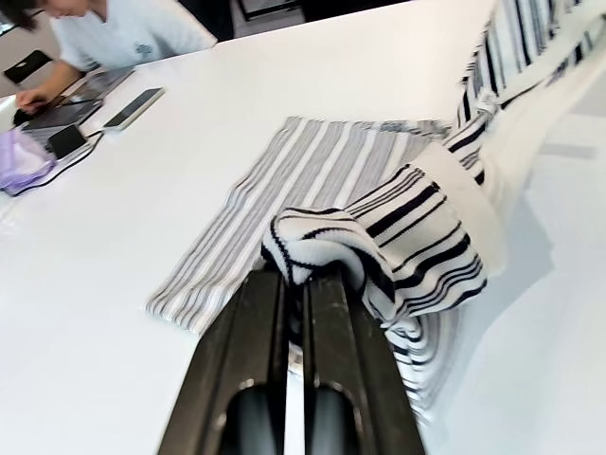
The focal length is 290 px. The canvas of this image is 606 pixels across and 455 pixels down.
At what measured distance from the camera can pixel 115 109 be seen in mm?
729

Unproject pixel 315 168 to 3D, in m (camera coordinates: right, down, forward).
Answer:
(0.012, -0.092, 0.349)

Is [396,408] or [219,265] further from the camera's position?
[219,265]

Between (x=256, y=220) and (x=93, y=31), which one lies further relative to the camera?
(x=93, y=31)

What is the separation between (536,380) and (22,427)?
16.74 inches

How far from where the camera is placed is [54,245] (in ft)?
1.434

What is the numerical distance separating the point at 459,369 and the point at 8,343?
48.3 centimetres

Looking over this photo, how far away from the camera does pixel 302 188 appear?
1.100 feet

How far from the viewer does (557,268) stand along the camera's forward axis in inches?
8.33

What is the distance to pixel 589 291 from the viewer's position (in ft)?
0.646

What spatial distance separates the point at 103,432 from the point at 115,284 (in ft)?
0.525

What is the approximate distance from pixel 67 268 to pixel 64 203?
0.641ft

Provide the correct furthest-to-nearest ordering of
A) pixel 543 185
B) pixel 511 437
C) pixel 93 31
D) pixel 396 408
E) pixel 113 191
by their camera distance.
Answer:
pixel 93 31, pixel 113 191, pixel 543 185, pixel 511 437, pixel 396 408

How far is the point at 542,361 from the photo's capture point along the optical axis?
18.2 centimetres

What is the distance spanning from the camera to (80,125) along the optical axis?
0.739m

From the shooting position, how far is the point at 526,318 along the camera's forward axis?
19.8cm

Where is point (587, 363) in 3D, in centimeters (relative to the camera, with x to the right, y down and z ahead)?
(17.4, 7.4, 17.4)

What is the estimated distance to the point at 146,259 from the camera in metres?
0.348

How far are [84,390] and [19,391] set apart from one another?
0.093 m

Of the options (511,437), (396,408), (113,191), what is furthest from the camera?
(113,191)

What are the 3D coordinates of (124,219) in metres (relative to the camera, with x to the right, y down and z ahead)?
(-0.263, -0.035, 0.417)

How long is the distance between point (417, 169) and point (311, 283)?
91 mm

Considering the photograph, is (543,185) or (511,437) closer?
(511,437)
